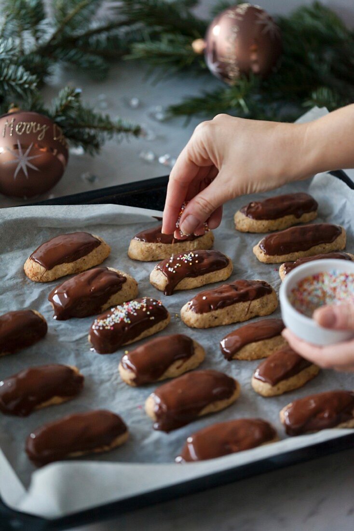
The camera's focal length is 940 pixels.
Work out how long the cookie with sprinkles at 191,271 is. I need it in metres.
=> I'd say 0.066 m.
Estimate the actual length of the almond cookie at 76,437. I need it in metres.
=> About 0.066 m.
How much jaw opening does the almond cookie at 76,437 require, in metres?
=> The almond cookie at 76,437: about 0.027 m.
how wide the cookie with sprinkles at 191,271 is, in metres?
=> 0.027 m, roughly.
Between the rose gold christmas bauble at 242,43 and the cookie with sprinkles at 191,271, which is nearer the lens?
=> The cookie with sprinkles is closer.
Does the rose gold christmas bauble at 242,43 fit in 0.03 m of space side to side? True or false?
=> false
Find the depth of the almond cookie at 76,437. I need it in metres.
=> Roughly 0.603 m.
